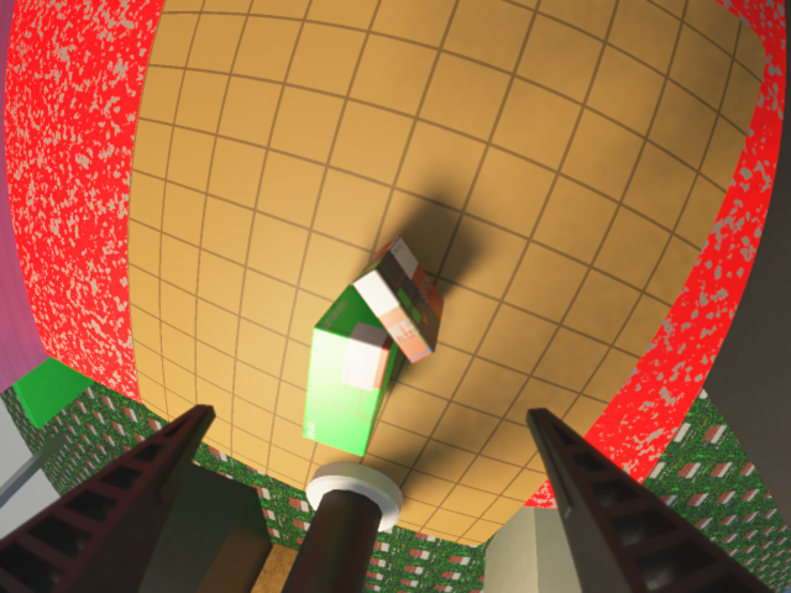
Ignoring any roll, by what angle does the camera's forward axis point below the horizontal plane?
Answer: 64°
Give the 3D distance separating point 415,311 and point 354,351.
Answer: 4 centimetres
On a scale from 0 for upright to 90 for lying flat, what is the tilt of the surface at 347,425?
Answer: 90°
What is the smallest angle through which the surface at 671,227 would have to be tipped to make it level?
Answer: 0°
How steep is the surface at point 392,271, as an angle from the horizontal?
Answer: 90°
